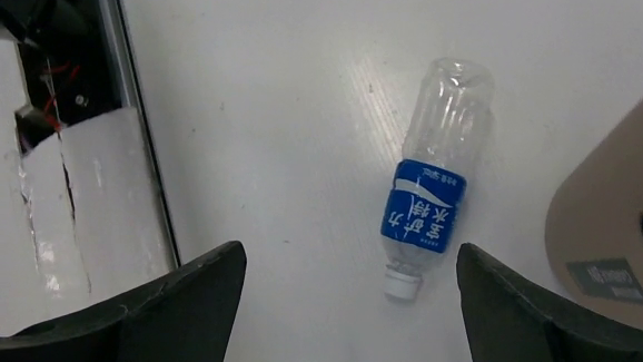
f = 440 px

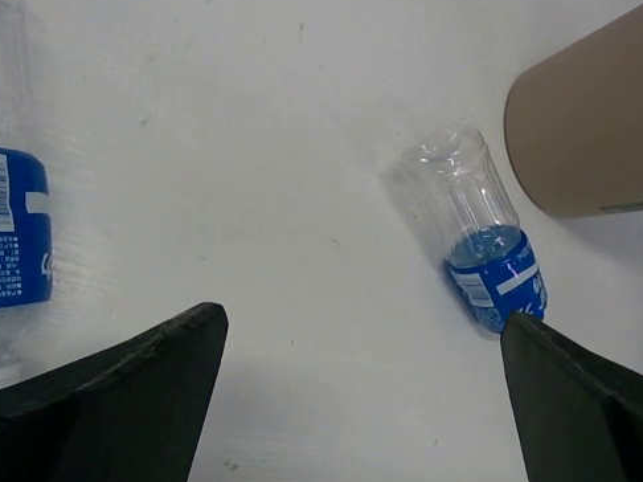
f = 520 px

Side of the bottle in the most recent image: right.
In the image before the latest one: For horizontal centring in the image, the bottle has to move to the left.
